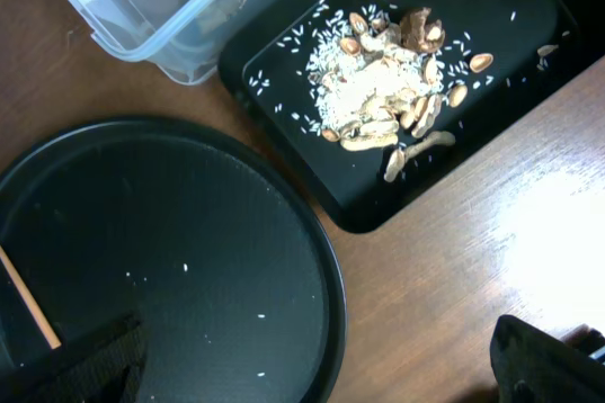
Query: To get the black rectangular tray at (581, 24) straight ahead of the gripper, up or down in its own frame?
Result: up
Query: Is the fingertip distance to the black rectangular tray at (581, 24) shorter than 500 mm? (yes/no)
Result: yes
